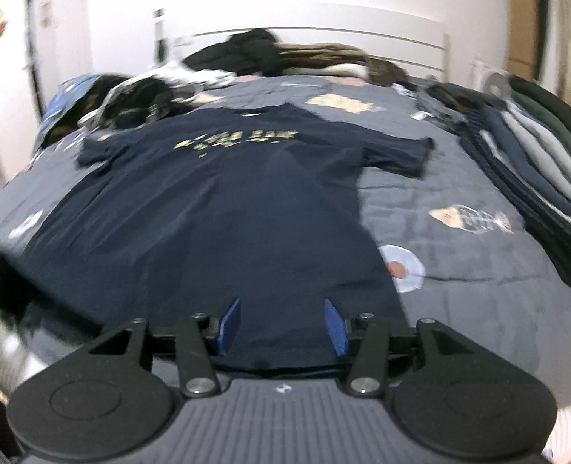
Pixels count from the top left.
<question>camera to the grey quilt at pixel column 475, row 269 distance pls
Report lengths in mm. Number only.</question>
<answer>251</answer>
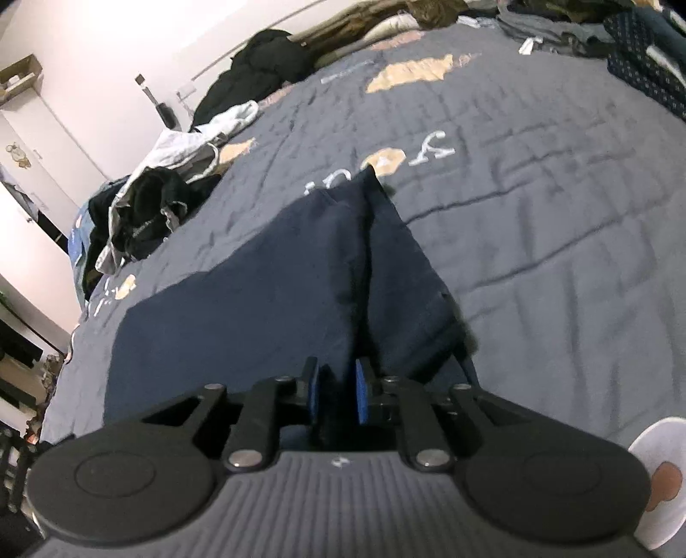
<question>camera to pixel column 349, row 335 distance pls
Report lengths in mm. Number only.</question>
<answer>161</answer>
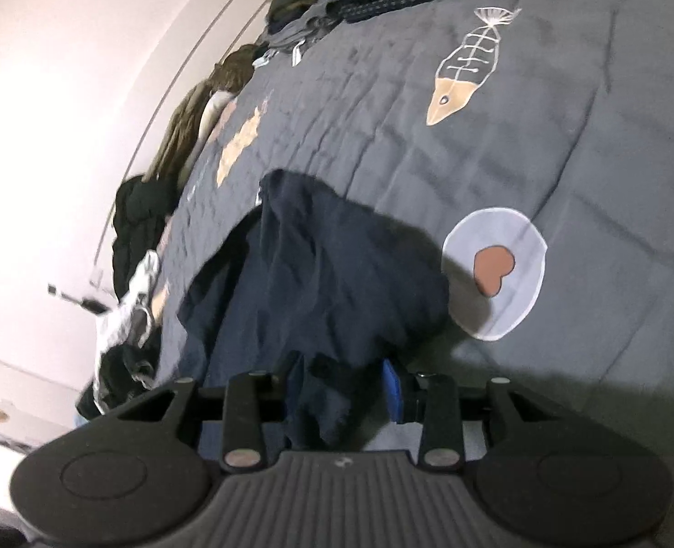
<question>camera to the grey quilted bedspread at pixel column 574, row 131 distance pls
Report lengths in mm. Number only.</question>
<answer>131</answer>
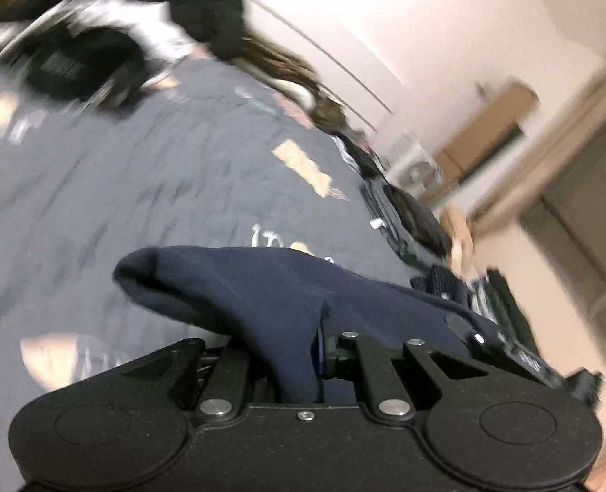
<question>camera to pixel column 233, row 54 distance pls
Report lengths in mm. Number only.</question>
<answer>1012</answer>
